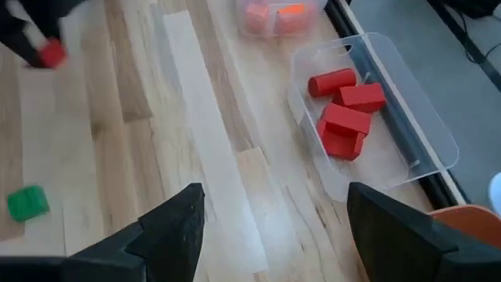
Query: In relation to the red block at column 360, row 98, is the green block at column 27, row 204 right or left in the image?
Result: left
Query: Compared to the green block at column 27, row 204, is the red block at column 360, row 98 down or up on screen?
Result: up
Query: is a 0.016 m opening between the fingers too small for the red block at column 360, row 98? (yes/no)
Result: yes
